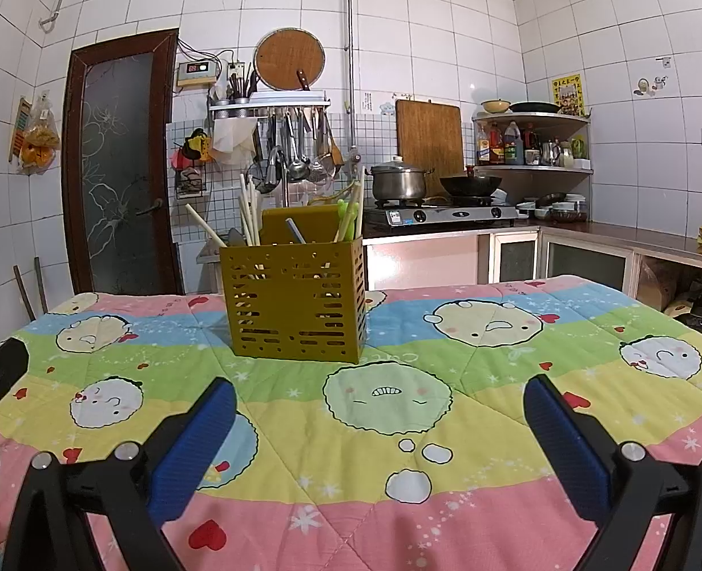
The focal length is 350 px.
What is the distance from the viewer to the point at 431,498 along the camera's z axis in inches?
7.22

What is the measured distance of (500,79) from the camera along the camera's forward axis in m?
1.947

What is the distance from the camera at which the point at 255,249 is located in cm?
36.5

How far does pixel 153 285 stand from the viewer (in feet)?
5.309

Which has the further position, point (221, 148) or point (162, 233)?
point (162, 233)

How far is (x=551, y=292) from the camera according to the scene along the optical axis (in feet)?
1.624

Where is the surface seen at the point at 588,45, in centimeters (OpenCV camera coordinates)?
(143.3, -148.0, 140.7)

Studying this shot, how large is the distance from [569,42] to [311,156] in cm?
184.6

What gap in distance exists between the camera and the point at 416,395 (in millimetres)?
298

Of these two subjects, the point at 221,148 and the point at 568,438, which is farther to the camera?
the point at 221,148

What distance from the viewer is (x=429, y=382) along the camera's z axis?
31.5cm

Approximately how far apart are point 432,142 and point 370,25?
0.801 meters

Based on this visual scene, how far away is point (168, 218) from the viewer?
1557 millimetres

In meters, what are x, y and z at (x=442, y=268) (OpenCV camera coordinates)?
(0.394, -0.075, 1.492)

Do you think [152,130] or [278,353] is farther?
[152,130]

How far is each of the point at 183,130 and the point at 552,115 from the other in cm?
200.6

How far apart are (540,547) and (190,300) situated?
0.612 metres
